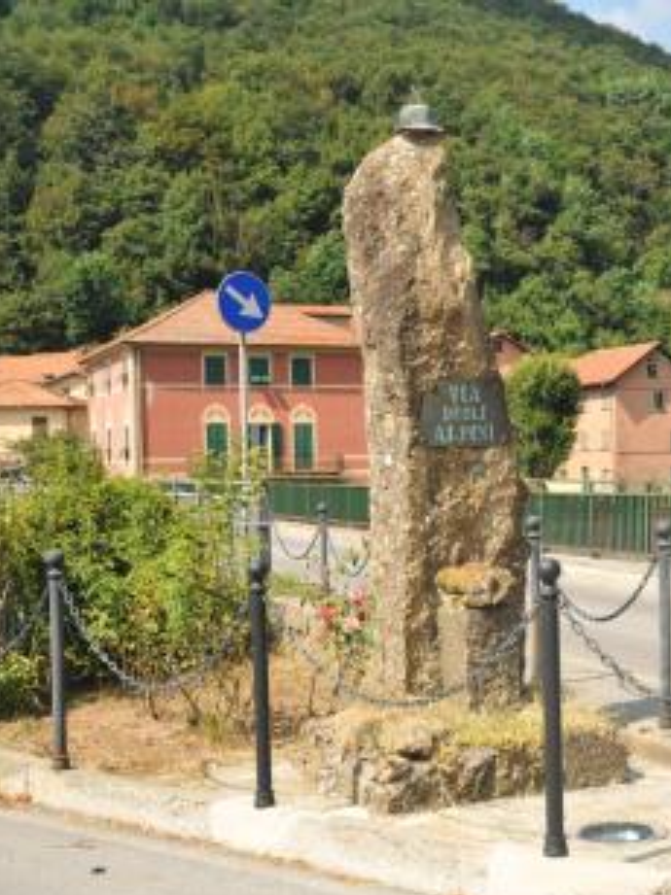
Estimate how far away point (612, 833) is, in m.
6.191
